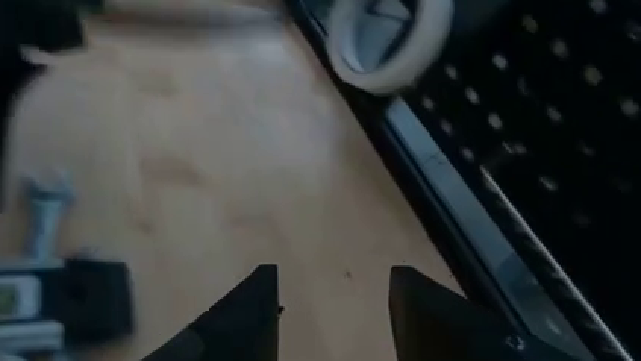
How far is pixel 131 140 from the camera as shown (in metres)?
0.338

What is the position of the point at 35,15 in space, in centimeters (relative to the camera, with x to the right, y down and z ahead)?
(-10.1, -5.8, 16.9)

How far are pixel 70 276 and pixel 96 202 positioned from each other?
7.0 centimetres

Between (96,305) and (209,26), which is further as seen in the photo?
(209,26)

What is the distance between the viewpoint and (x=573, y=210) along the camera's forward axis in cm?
32.4

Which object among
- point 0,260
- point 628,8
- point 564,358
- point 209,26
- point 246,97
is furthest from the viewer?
point 209,26

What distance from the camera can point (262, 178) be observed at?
36.5 centimetres

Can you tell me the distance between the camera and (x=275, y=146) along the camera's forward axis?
400mm

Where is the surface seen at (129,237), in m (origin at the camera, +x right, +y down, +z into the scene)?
(-0.111, 0.033, 0.278)

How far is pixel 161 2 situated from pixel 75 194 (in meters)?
0.294

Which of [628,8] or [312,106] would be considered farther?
[312,106]

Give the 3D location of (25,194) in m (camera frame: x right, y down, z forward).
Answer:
(-0.170, 0.008, 0.270)

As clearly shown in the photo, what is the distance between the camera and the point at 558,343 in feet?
1.042

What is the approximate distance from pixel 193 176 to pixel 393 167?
18.2 cm

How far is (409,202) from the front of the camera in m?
0.415

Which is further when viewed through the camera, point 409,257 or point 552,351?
point 409,257

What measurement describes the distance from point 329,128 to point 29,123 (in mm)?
244

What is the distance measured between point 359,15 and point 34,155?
0.874 feet

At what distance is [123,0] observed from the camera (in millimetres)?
476

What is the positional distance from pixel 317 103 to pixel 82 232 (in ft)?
0.877

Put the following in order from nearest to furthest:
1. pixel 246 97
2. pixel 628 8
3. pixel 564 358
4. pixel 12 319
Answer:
pixel 564 358 < pixel 12 319 < pixel 628 8 < pixel 246 97

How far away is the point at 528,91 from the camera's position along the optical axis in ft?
1.184

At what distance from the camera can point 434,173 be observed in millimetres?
417
